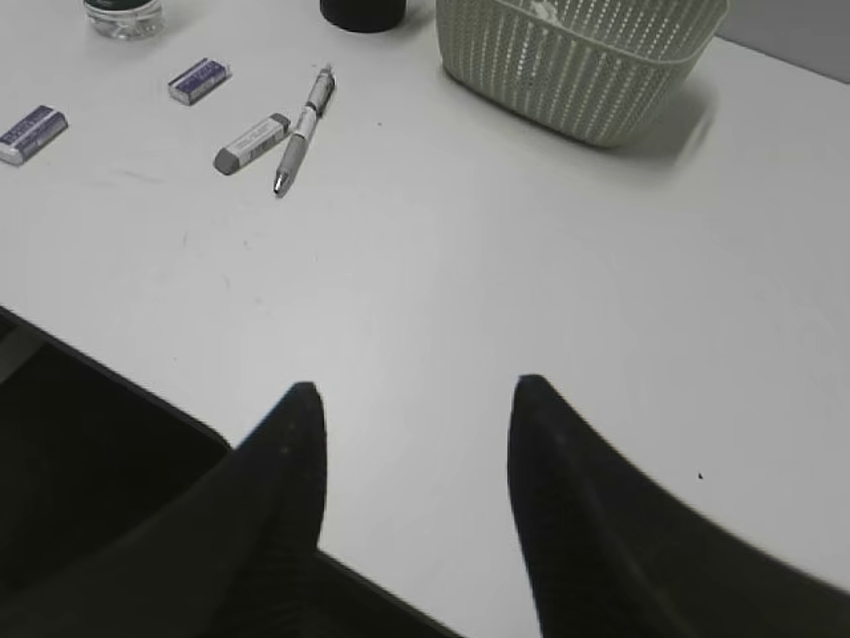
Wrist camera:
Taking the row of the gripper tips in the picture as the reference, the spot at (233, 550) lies below it.
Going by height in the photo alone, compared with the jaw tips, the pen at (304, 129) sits higher.
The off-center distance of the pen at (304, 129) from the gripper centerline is 78 mm left.
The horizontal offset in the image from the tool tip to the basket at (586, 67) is 121 mm right.
